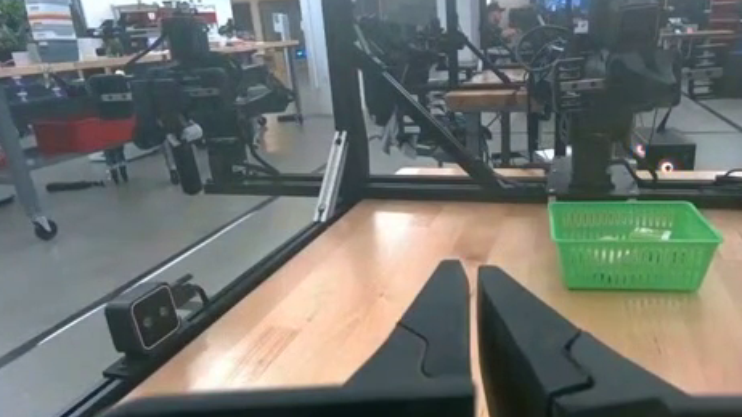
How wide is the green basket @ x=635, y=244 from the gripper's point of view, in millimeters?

Around 139 mm

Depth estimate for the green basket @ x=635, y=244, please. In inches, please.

Around 18.7 in

